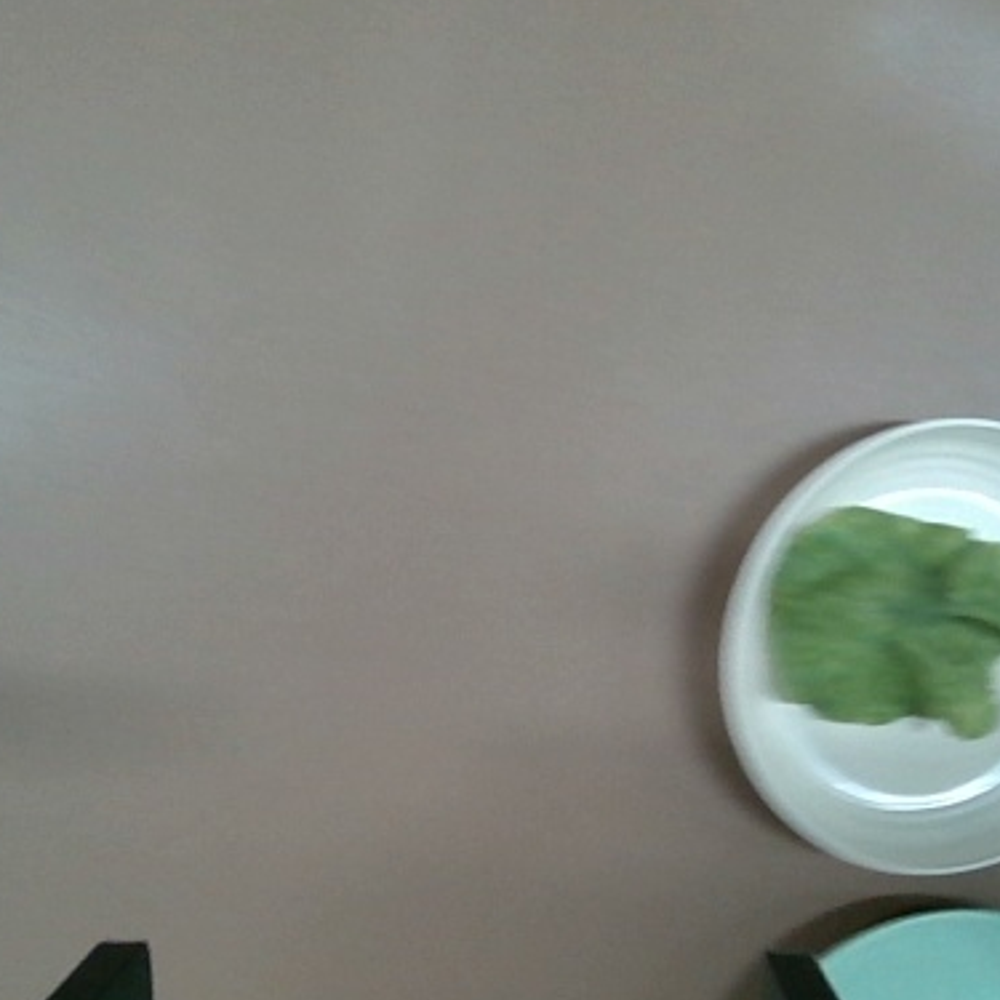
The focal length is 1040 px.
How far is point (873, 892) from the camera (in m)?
0.472
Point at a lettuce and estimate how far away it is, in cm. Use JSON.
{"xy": [902, 617], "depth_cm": 44.2}
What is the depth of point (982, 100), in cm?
43.4
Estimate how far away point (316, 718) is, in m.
0.431
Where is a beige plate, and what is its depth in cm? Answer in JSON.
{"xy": [996, 812], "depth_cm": 46.1}
